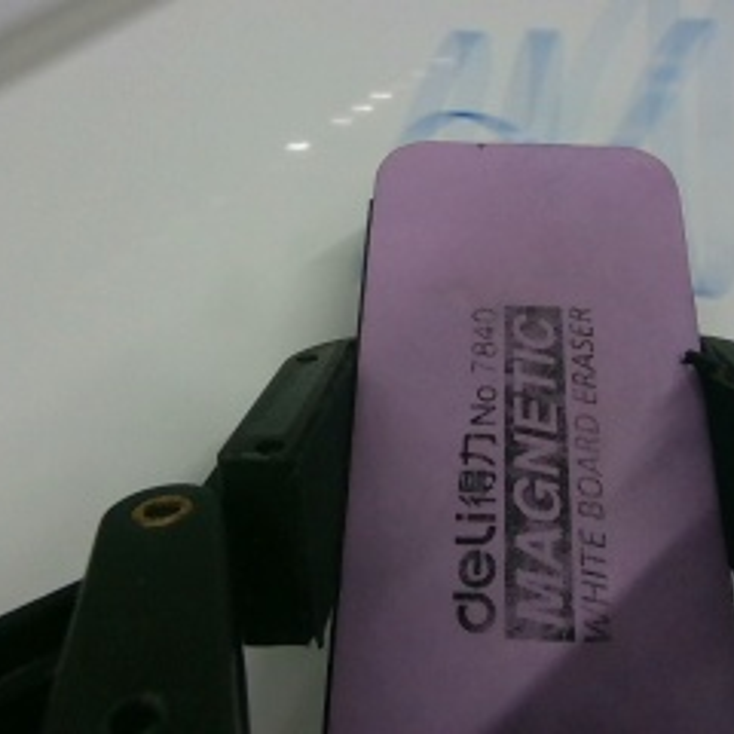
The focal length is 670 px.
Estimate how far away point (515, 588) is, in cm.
7.6
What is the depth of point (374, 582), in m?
0.08
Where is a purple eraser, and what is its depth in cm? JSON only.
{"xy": [536, 619], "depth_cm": 7.5}
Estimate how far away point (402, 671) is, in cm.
7.3
